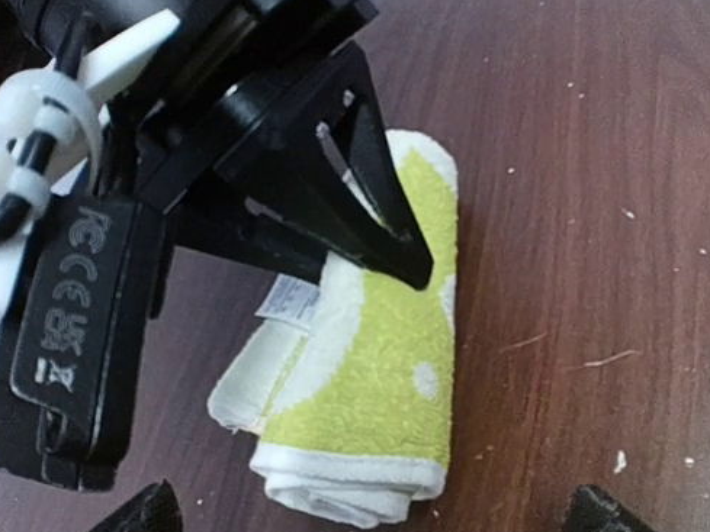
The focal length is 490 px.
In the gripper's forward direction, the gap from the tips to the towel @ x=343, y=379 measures four centimetres.
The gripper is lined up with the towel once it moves one centimetre to the left and one centimetre up.
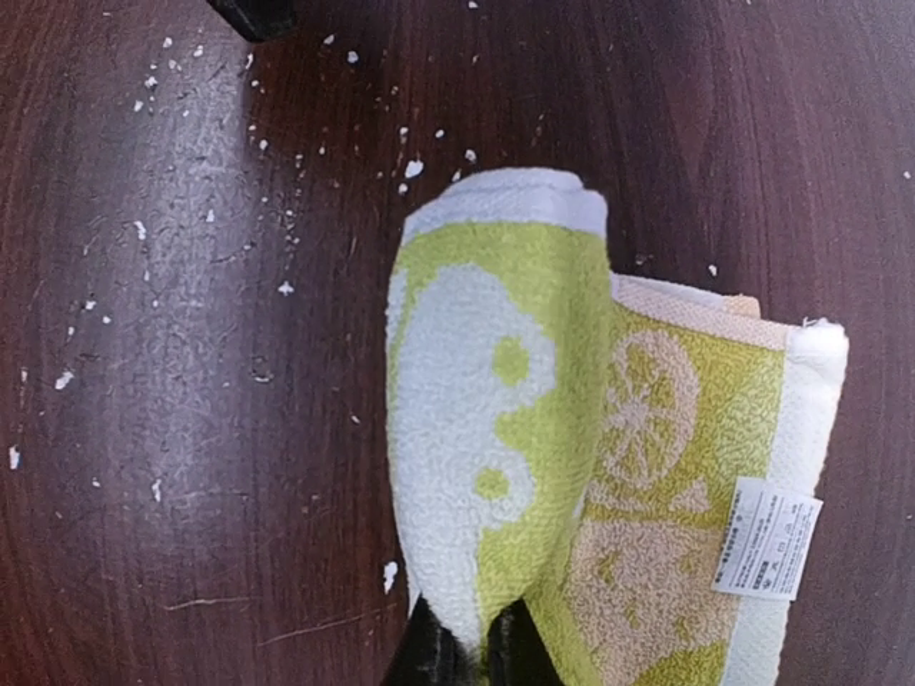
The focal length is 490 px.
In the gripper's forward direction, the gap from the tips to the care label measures two centimetres.
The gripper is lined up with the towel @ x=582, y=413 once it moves two centimetres to the right and four centimetres up.
